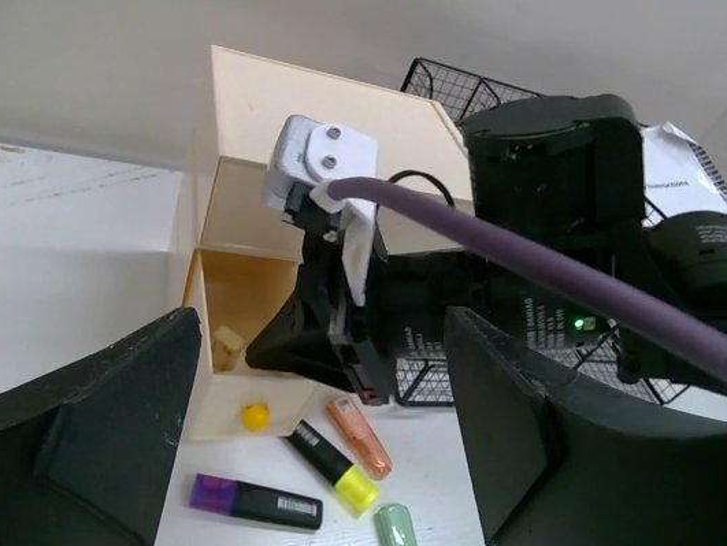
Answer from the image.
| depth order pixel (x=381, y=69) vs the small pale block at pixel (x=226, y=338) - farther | pixel (x=381, y=69) |
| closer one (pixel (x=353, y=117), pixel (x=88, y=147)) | pixel (x=353, y=117) |
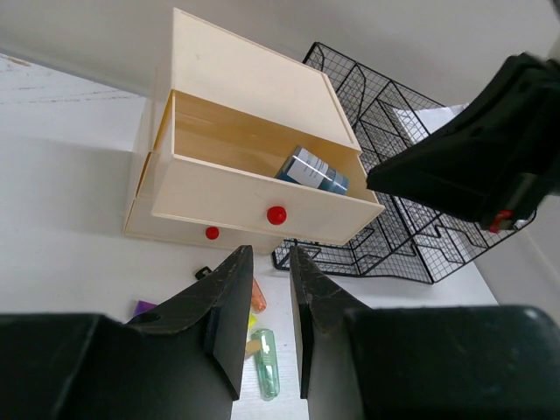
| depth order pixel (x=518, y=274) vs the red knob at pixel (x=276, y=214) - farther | pixel (x=518, y=274) |
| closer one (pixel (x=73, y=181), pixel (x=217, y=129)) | pixel (x=217, y=129) |
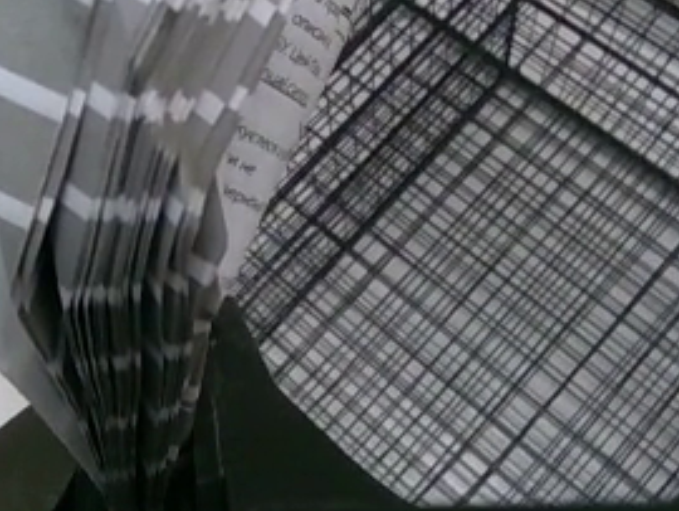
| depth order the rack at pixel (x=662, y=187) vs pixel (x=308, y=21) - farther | the rack at pixel (x=662, y=187) |
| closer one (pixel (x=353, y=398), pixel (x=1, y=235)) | pixel (x=1, y=235) |
